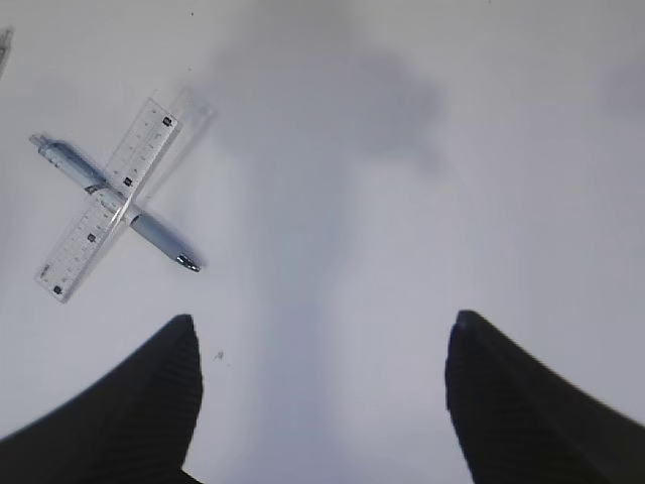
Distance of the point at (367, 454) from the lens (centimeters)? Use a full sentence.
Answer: The range from the camera to the point at (367, 454) is 33.5 centimeters.
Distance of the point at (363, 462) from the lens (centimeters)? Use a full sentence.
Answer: The range from the camera to the point at (363, 462) is 33.6 centimeters.
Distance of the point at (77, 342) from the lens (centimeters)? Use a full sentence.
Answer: The range from the camera to the point at (77, 342) is 35.7 centimeters.
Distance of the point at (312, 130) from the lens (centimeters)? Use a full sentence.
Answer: The range from the camera to the point at (312, 130) is 32.6 centimeters.
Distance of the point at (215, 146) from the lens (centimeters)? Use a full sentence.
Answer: The range from the camera to the point at (215, 146) is 33.5 centimeters.
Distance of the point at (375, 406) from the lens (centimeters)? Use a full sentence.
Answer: The range from the camera to the point at (375, 406) is 33.2 centimeters.
